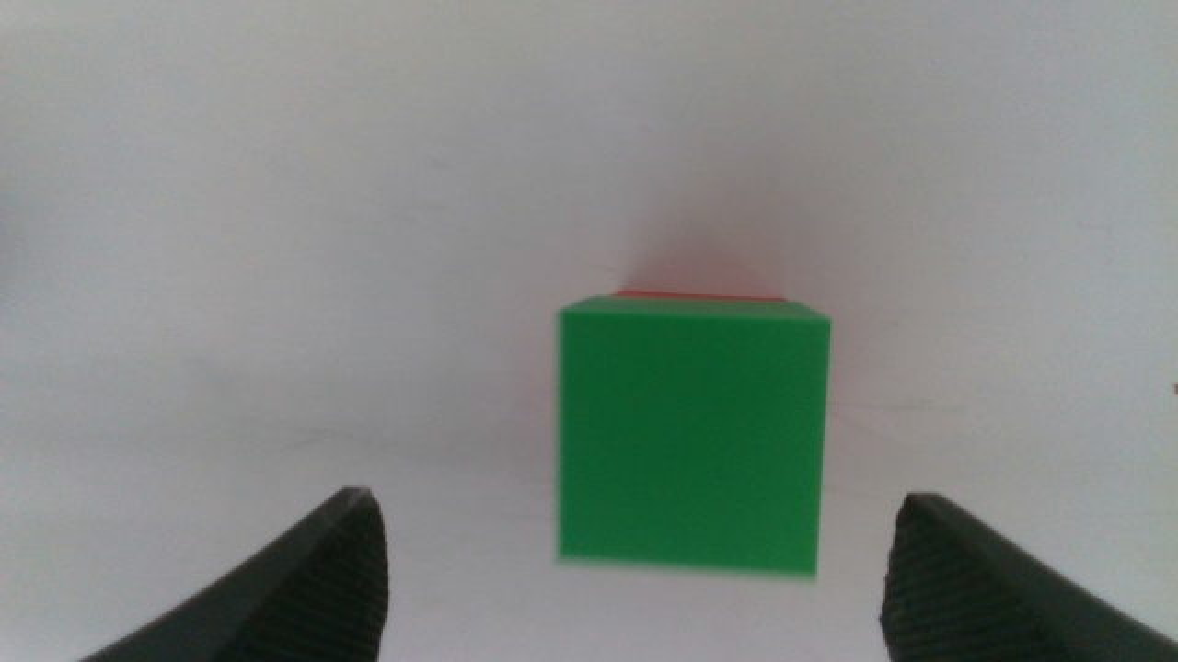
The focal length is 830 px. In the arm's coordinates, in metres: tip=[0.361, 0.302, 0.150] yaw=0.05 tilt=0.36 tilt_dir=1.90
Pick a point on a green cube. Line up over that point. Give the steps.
Green cube: pixel (691, 433)
Where the gripper would land: (637, 518)
Error right in the picture ≈ 0.009 m
Error up in the picture ≈ 0.015 m
Picture right, in the arm's axes = (cos(yaw), sin(yaw)) = (cos(0.05), sin(0.05)) = (0.999, 0.050)
Picture up, in the arm's axes = (-sin(yaw), cos(yaw)) = (-0.050, 0.999)
Move = error right × picture right + error up × picture up = 0.009 × (0.999, 0.050) + 0.015 × (-0.050, 0.999) = (0.008, 0.015) m
New position = tip + move = (0.361, 0.302) + (0.008, 0.015) = (0.369, 0.317) m
Distance to move = √(0.008² + 0.015²) = 0.017 m
Already lined up (within 0.02 m)? 0.017 < 0.02, so yes
